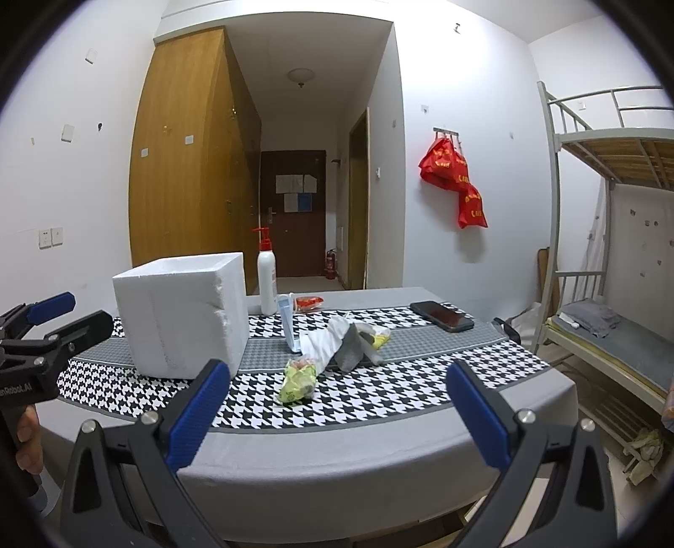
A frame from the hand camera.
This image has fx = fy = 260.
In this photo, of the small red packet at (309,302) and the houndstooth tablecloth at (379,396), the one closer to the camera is the houndstooth tablecloth.
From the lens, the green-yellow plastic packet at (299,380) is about 30 cm away.
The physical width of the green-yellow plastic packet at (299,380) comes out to 4 cm.
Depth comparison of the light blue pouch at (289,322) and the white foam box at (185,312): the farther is the light blue pouch.
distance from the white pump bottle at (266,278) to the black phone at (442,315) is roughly 40 cm
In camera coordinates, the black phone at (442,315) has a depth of 54 cm.
